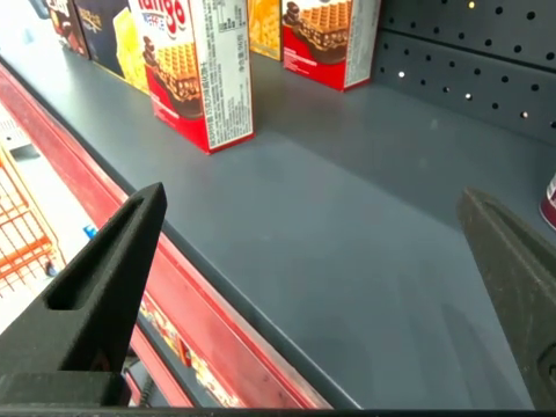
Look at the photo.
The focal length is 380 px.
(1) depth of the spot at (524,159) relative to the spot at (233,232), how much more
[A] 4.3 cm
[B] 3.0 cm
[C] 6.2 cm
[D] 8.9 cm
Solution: C
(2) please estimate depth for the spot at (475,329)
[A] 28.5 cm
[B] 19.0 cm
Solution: B
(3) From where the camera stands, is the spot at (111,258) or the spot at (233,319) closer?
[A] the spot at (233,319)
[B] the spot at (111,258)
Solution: B
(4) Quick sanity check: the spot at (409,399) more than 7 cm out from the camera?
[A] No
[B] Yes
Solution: B
